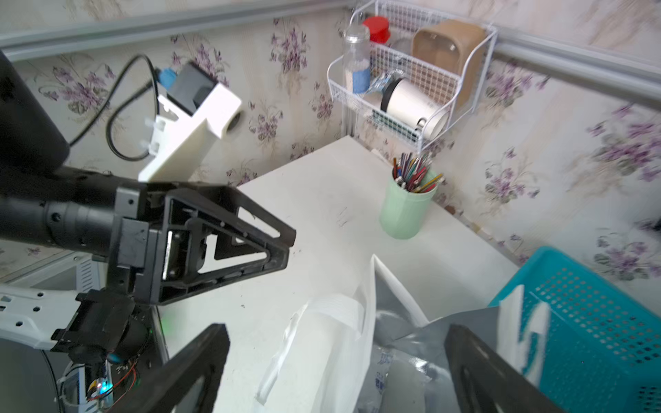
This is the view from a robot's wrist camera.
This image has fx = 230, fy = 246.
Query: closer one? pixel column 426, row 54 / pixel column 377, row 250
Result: pixel column 426, row 54
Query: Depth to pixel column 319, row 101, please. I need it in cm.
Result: 77.6 cm
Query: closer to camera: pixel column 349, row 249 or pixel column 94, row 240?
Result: pixel column 94, row 240
